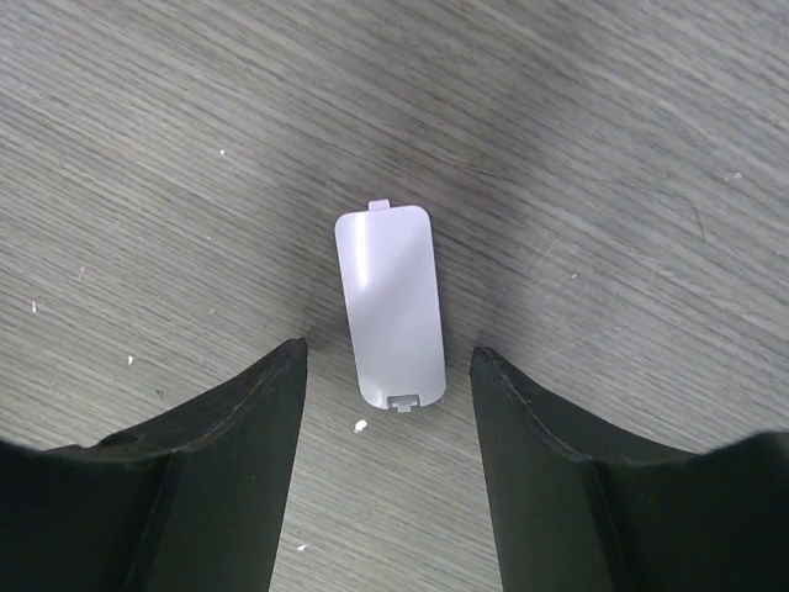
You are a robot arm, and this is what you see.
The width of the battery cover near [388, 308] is 2.7 cm.
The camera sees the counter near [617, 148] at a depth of 12.7 cm.
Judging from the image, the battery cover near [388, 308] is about 6.6 cm long.
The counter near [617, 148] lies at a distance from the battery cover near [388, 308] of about 7.5 cm.
